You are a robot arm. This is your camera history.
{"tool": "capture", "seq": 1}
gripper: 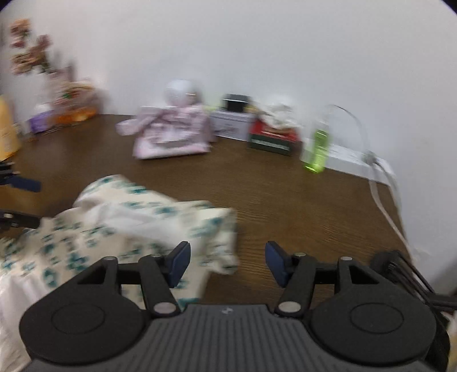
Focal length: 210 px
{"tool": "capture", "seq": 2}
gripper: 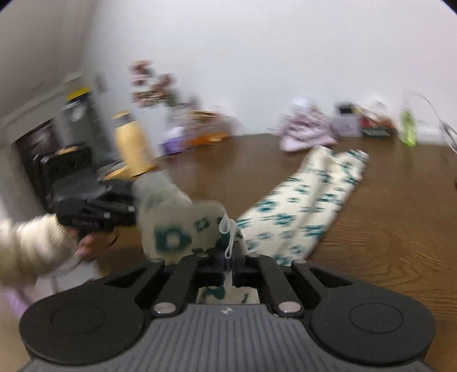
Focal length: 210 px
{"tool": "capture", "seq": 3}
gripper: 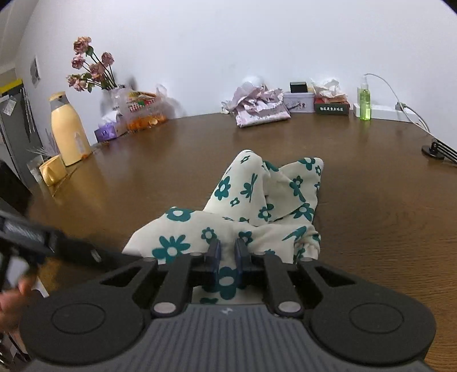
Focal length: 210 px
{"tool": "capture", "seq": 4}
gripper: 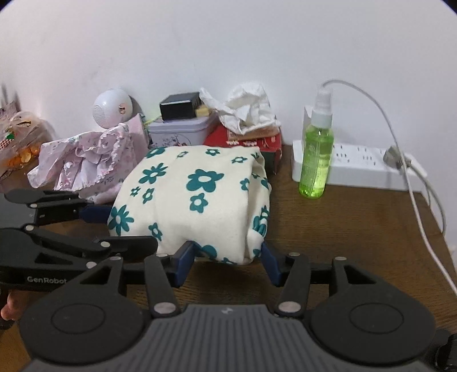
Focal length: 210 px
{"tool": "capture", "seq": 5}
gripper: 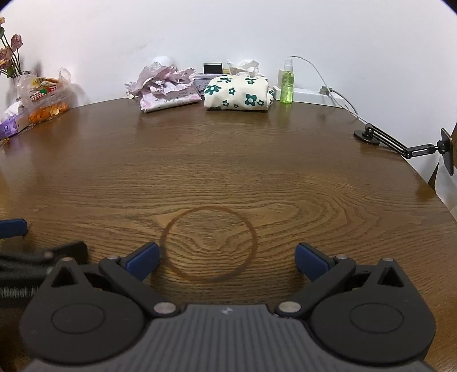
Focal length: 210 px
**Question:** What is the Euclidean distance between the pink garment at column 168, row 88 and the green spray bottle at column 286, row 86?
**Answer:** about 11.2 in

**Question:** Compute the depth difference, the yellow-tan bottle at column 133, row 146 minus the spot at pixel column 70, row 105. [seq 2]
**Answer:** about -50.7 in

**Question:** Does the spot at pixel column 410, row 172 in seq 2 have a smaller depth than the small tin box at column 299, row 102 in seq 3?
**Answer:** yes

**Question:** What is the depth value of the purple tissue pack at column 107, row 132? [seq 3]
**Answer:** about 31.8 in

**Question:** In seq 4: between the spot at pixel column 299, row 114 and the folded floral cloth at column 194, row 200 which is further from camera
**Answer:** the spot at pixel column 299, row 114

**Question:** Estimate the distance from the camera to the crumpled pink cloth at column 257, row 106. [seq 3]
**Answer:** about 20.6 in

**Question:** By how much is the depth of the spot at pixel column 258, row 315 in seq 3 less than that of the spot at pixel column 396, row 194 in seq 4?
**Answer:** 6.5 in

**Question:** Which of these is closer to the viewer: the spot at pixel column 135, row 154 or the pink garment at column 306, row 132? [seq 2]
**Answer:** the pink garment at column 306, row 132

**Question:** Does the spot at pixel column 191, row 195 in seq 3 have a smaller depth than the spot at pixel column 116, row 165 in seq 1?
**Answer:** yes

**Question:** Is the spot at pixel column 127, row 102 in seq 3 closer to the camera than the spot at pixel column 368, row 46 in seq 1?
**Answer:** no

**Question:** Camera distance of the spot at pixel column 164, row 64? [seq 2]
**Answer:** about 41.3 in

